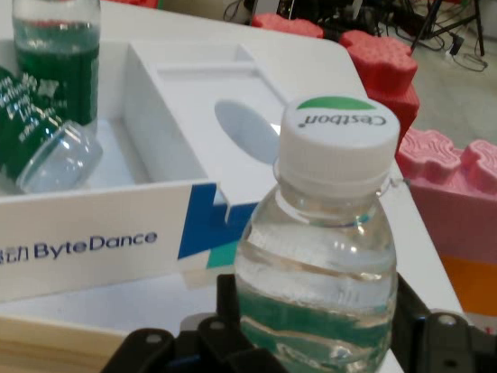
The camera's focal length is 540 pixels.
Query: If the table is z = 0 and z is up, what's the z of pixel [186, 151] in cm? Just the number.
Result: 6.8
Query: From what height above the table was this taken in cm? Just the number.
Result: 27.4
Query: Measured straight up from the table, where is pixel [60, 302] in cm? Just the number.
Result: 0.0
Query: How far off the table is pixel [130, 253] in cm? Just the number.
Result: 2.6
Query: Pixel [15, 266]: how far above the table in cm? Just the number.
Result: 2.9
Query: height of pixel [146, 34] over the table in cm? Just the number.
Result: 0.0
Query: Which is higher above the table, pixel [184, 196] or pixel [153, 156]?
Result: pixel [184, 196]
